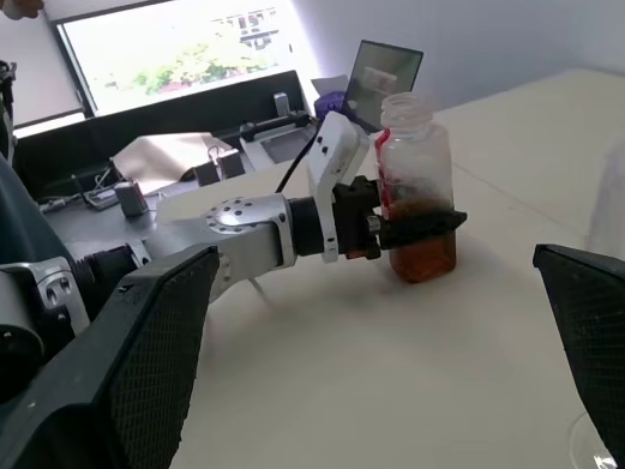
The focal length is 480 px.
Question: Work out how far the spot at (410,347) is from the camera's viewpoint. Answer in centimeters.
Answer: Approximately 35.4 cm.

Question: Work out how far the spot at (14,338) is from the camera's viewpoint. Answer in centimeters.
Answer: Approximately 27.8 cm.

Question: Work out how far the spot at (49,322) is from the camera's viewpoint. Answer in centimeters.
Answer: Approximately 30.2 cm.

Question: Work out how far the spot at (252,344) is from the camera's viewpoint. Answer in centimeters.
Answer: Approximately 39.3 cm.

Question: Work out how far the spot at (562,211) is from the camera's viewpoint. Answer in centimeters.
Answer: Approximately 45.8 cm.

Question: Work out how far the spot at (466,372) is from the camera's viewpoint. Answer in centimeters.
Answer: Approximately 32.3 cm.

